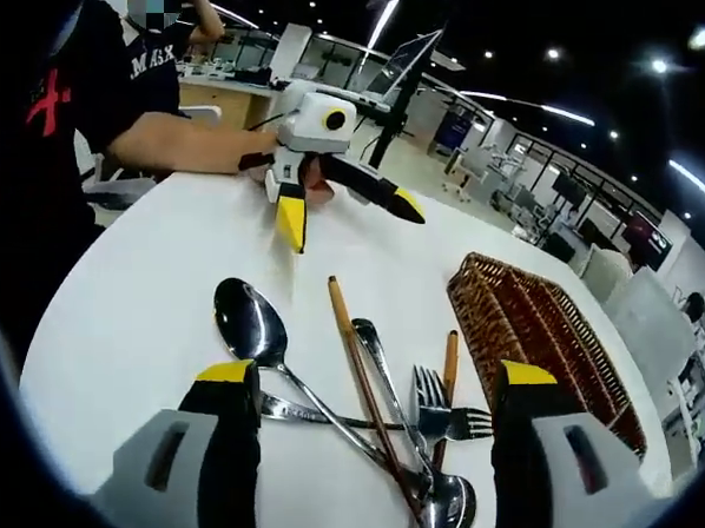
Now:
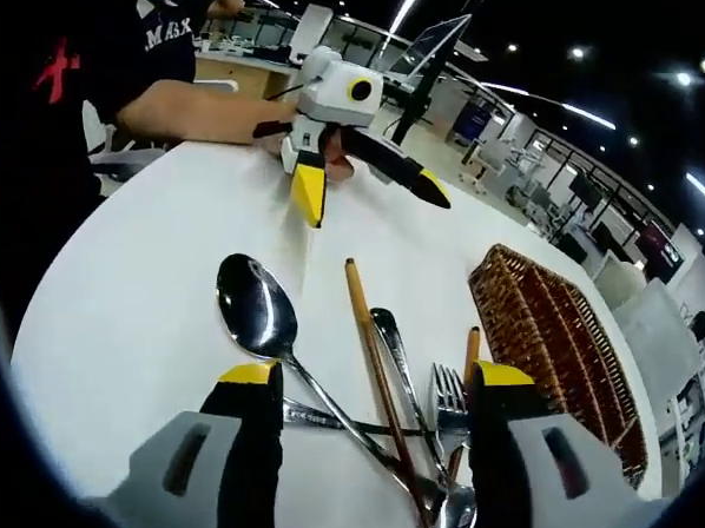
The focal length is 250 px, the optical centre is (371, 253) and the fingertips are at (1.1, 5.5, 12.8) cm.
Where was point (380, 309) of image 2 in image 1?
[361, 319]
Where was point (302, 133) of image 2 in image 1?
[283, 165]
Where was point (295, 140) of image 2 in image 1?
[277, 173]
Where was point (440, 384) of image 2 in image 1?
[420, 383]
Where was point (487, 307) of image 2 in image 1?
[465, 311]
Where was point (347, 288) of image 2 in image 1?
[330, 302]
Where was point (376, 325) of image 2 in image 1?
[358, 334]
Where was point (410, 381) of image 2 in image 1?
[391, 381]
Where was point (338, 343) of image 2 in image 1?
[324, 351]
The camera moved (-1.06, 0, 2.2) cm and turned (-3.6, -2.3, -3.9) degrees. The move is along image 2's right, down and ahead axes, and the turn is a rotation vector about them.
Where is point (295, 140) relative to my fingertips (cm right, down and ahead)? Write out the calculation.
Match in image 1: (277, 173)
Lens distortion: noticeable, but triangulation still works here
Corrected for the turn = (277, 173) rotated by (3.6, 2.3, 3.9) degrees = (292, 151)
Disparity in y = 151 − 140 = 11 px
Pixels from centre = 151 − 253 = -102 px
Depth = (focal length × move down − pixels from centre × move ahead) ÷ disparity = (250 × 0 − (-102) × 2.2) ÷ 11 = (0 − (-224.4)) ÷ 11 = 224.4 ÷ 11 = 20.4 cm
Right of the camera ≈ -7.0 cm
Down from the camera ≈ -10.3 cm
Offset = (right, down, depth) − fingertips = (-7.0, -10.3, 20.4) − (1.1, 5.5, 12.8) = (-8.1, -15.8, 7.6) cm
Is that point where the fingertips would close? no
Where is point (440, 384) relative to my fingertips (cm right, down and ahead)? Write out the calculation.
Match in image 1: (420, 383)
Lens distortion: too large to triangulate
Depth by eye ≈ 15.1 cm
Right of the camera ≈ 4.7 cm
Down from the camera ≈ 9.1 cm
Offset = (right, down, depth) − fingertips = (4.7, 9.1, 15.1) − (1.1, 5.5, 12.8) = (3.6, 3.6, 2.3) cm
Is that point where the fingertips would close? no
